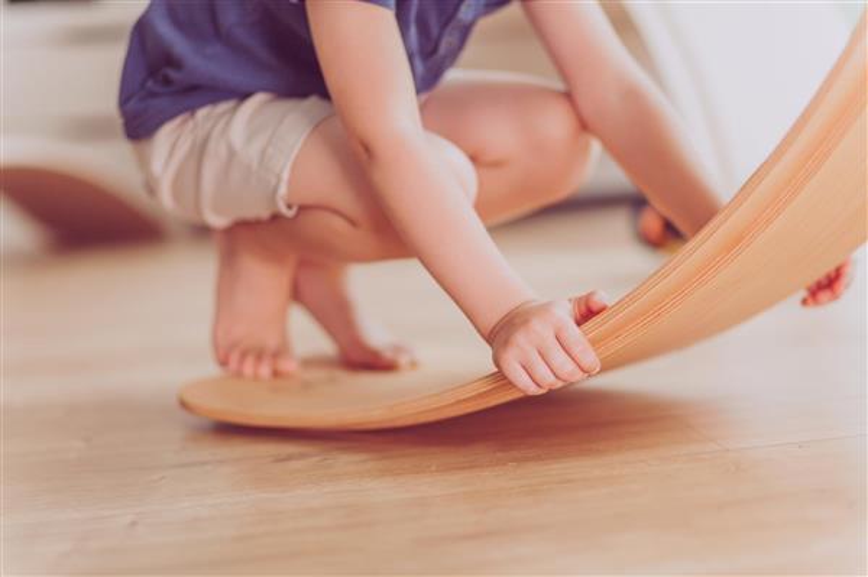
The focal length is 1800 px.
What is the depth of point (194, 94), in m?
1.540
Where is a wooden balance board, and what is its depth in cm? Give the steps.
Location: (654, 313)
Edges: (191, 411), (862, 180)
Apparent span = √((862 - 191)² + (411 - 180)²) = 710 px
True span ≈ 49.2 cm
Distance = focal length × true span / apparent span = 1800 × 49.2 / 710 = 124.7 cm
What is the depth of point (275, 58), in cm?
152.6
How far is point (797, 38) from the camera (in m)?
1.779
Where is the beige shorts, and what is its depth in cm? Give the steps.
Location: (229, 158)
Edges: (149, 190), (333, 113)
Apparent span = √((333 - 149)² + (190 - 113)²) = 199 px
True span ≈ 16.7 cm
Distance = focal length × true span / apparent span = 1800 × 16.7 / 199 = 151.1 cm
